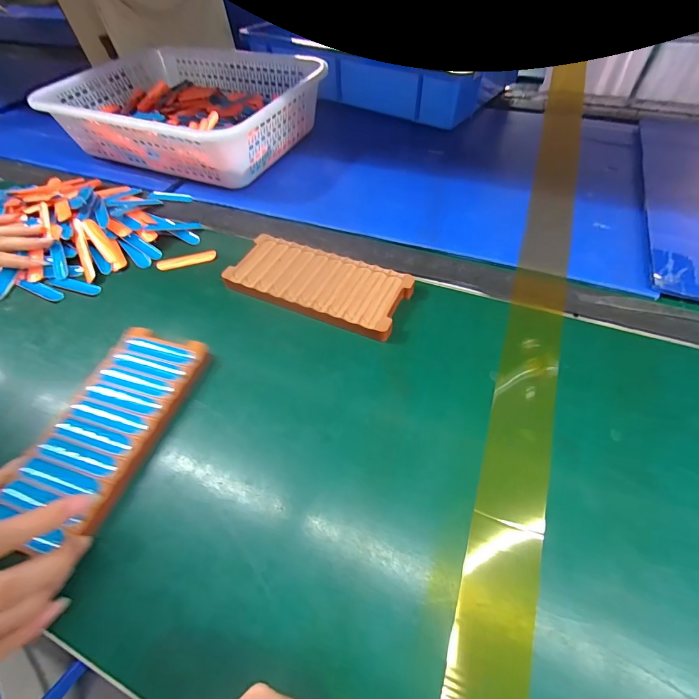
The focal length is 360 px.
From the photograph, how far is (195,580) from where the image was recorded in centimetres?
21.7

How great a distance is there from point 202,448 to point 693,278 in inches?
17.68

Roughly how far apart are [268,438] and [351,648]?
5.27 inches

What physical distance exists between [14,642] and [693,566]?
372 mm

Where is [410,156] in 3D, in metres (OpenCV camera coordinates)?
(0.085, -0.269, 0.505)

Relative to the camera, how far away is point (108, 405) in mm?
301

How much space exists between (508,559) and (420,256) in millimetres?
302

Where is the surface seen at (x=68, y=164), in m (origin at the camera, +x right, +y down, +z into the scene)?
(-0.420, -0.277, 0.540)

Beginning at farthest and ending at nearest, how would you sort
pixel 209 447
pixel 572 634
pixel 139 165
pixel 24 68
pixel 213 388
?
pixel 24 68, pixel 139 165, pixel 213 388, pixel 209 447, pixel 572 634

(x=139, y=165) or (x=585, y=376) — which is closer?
(x=585, y=376)

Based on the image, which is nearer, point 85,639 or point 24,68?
point 85,639

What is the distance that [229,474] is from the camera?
0.26 metres

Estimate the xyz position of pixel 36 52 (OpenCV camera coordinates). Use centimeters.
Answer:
(-86.0, -81.7, 99.5)

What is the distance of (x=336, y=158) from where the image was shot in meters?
0.52

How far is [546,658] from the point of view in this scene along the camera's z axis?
0.19 meters

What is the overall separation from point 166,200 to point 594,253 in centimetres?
50.8

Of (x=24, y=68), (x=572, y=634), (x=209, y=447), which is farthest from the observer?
(x=24, y=68)

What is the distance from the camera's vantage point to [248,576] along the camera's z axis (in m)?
0.21

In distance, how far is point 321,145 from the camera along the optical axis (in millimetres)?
532

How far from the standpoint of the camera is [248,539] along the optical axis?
0.23 meters

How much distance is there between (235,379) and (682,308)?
39.6 centimetres

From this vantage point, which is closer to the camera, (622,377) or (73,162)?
(622,377)

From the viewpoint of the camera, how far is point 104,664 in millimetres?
196
